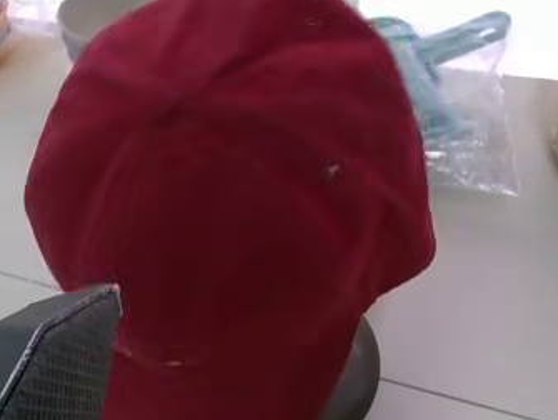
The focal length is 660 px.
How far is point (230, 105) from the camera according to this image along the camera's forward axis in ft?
0.668

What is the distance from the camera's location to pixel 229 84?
0.206m

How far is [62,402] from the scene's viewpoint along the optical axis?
74mm

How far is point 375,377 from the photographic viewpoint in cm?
37.8

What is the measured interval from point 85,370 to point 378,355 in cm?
32.5

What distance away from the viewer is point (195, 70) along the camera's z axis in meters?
0.207

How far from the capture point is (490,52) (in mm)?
585

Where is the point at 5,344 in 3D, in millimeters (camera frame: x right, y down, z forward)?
(-31, 15, 71)

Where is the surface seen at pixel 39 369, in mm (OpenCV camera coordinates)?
(-26, 17, 69)

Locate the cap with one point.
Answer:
(230,199)

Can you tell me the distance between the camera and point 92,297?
0.088 meters

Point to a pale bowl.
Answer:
(107,7)

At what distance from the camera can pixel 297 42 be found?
21.5 centimetres

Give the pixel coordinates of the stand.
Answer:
(342, 397)
